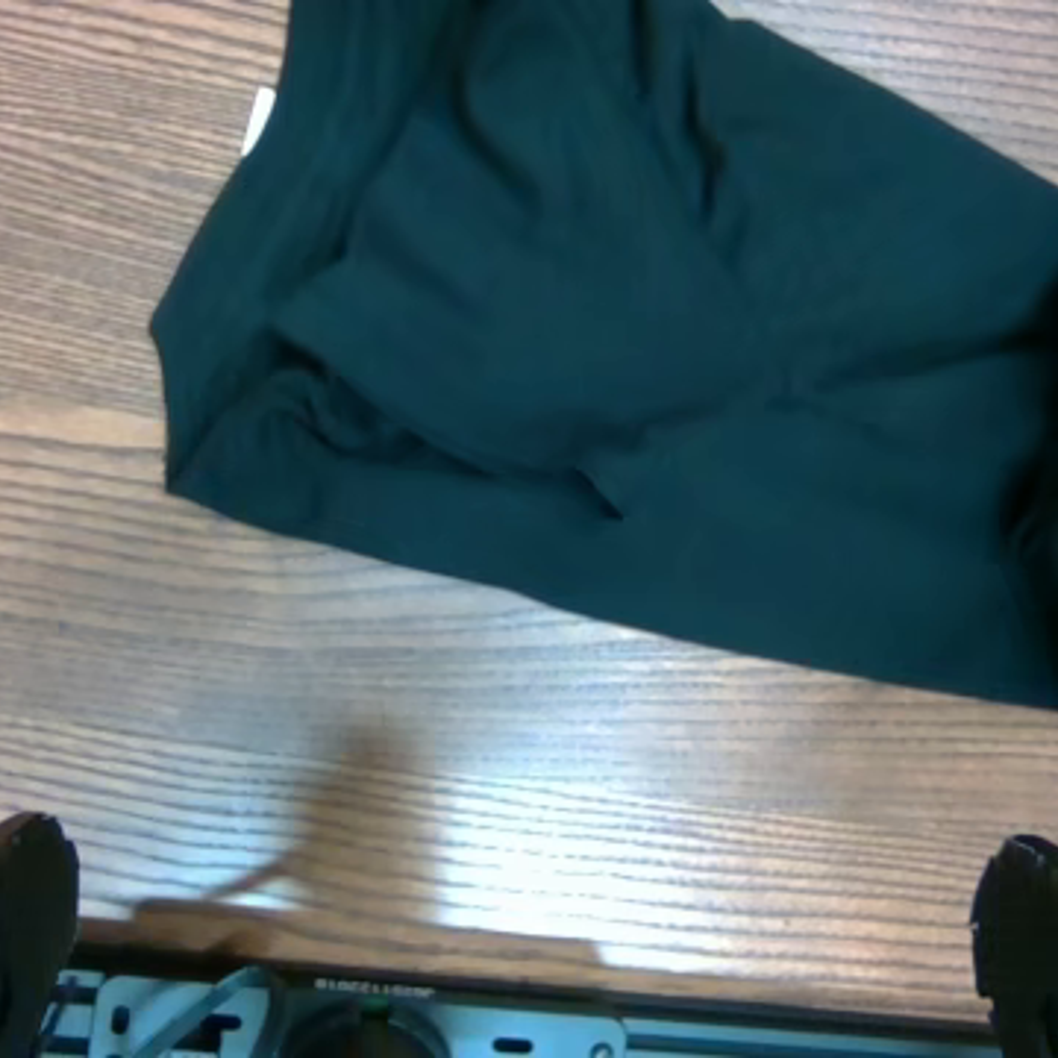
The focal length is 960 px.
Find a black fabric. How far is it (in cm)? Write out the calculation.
Pixel: (650, 342)
Endpoints: (704, 642), (855, 77)
Size in pixels = √((855 - 704)² + (642 - 77)²) = 585 px
True size ≈ 23.3 cm
Distance from the camera = focal length · true size / size in pixels = 960 · 23.3 / 585 = 38.2 cm
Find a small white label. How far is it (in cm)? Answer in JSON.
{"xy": [265, 92], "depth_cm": 35.0}
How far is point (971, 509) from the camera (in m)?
0.40
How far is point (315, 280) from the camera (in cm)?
35.3
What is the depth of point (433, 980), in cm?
38.5
